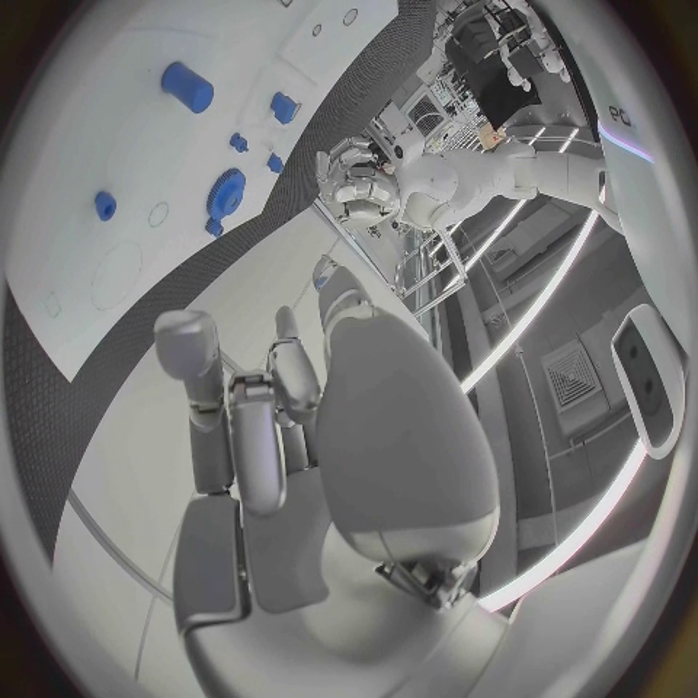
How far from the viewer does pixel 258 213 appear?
35.6cm

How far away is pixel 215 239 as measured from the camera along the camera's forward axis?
0.270 meters

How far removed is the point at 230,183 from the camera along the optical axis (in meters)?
0.188

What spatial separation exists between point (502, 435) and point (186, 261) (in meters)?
2.980

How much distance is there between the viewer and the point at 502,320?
246.9 centimetres

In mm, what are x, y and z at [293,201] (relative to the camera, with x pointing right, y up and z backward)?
(-144, 349, -504)

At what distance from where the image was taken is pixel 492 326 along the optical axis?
8.800ft

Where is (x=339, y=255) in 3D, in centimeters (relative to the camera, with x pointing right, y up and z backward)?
(-1.8, 50.1, -124.0)

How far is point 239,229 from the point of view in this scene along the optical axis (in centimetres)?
32.8

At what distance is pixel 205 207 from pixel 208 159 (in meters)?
0.064

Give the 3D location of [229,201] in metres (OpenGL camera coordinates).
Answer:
(-0.144, 0.152, -0.199)

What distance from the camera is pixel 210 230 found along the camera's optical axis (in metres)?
0.217

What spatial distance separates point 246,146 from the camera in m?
0.157

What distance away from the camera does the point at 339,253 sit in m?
1.244
